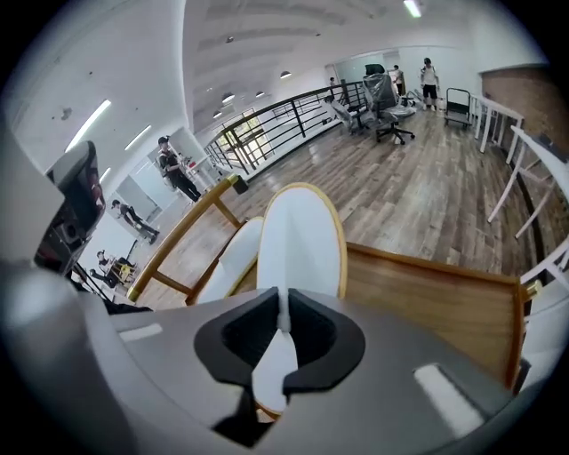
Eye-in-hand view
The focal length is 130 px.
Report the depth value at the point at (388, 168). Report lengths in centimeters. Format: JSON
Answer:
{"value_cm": 123.6}
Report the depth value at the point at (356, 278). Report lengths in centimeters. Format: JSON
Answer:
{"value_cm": 18.2}
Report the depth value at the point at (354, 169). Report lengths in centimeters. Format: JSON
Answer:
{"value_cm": 145.6}
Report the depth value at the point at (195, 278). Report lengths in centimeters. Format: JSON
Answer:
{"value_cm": 134.0}
